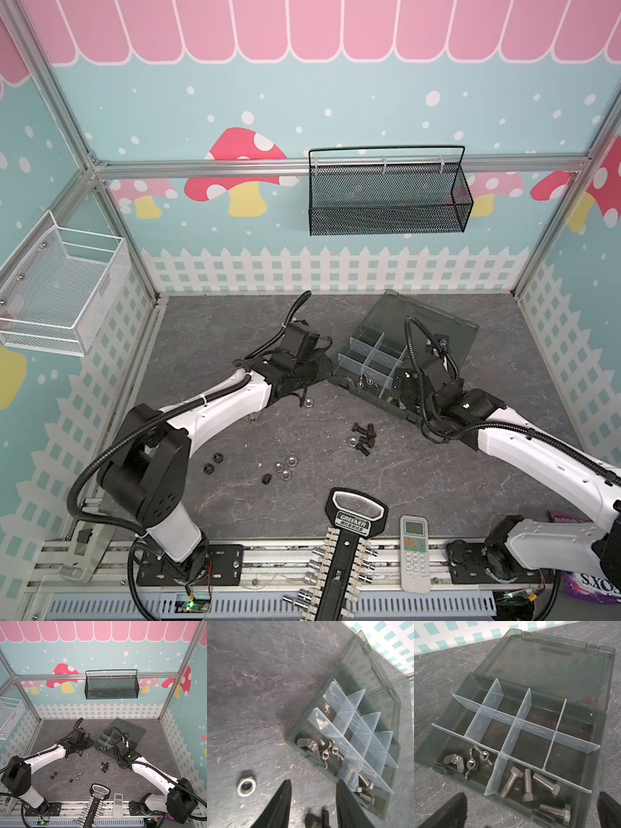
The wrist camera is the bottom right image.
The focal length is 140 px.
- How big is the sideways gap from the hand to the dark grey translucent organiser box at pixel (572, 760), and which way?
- right by 8.0 centimeters
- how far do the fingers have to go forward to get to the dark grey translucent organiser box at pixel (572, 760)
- about 14.1 centimeters
